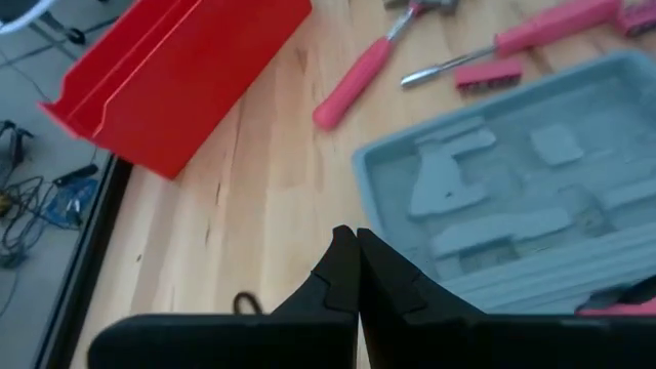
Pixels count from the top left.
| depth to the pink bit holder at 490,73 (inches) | 10.5 |
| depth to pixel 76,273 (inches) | 12.2 |
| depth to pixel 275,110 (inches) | 13.7 |
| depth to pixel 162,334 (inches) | 1.4 |
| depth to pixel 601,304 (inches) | 6.7 |
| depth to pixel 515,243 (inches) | 7.8 |
